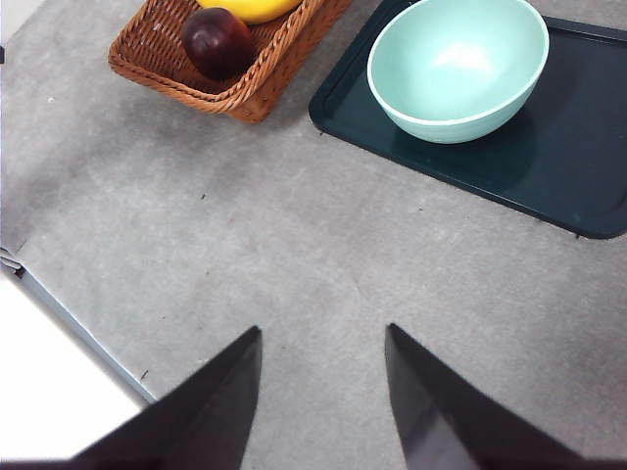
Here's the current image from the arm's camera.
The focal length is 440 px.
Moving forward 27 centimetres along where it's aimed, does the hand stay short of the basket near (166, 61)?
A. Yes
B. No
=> A
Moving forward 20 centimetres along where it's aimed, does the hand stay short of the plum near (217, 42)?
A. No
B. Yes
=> B
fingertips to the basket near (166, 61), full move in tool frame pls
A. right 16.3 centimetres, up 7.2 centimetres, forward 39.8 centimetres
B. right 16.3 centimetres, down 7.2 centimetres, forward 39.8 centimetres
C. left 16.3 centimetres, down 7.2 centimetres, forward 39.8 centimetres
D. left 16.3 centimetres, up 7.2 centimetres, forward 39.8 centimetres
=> D
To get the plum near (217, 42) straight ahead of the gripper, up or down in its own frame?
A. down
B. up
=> B
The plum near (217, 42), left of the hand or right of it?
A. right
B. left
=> B
